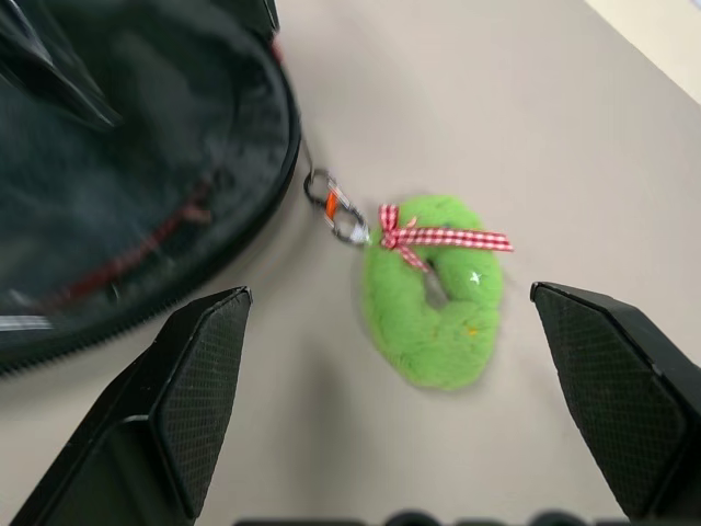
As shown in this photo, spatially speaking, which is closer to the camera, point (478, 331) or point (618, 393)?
point (618, 393)

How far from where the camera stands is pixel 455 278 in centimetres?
17.3

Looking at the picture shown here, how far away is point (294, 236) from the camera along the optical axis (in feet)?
0.55

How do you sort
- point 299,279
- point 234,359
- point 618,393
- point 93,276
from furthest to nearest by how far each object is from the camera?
point 299,279, point 93,276, point 234,359, point 618,393

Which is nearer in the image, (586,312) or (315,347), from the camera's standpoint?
(586,312)

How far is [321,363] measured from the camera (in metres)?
0.15

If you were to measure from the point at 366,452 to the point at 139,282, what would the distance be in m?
0.09

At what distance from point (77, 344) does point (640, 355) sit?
0.433 feet

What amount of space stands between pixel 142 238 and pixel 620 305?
5.12 inches

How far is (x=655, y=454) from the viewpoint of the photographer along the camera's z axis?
0.06 metres

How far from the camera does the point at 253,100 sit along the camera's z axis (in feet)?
0.56

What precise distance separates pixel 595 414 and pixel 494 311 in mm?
95

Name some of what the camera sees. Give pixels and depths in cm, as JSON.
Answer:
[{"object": "tag", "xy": [433, 287], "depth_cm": 17.6}]

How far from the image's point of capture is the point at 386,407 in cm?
15.3

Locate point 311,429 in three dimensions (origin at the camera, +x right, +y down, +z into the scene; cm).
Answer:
(-1.2, 5.3, 13.7)

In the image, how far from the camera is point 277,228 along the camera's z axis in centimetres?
16.6

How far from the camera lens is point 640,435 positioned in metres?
0.07

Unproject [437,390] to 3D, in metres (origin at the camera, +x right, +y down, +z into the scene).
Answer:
(0.033, 0.048, 0.163)
